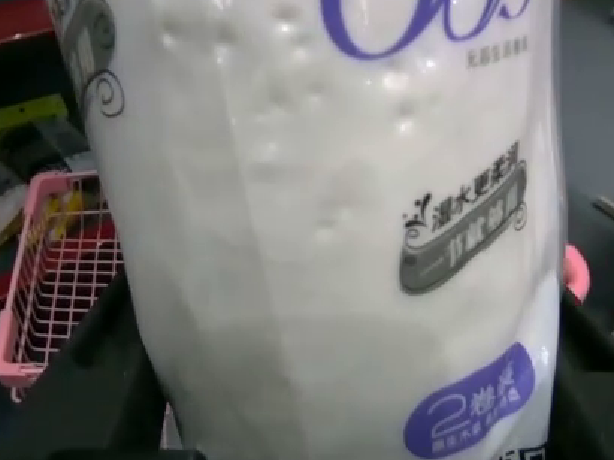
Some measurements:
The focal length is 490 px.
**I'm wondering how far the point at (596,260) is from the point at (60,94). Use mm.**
1760 millimeters

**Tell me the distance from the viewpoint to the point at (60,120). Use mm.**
928 millimeters

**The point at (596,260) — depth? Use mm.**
1767 millimeters

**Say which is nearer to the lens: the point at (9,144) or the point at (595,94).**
the point at (9,144)

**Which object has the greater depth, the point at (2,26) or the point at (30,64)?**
the point at (30,64)

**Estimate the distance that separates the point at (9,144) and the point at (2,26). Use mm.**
353 millimeters

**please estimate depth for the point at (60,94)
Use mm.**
960 millimeters

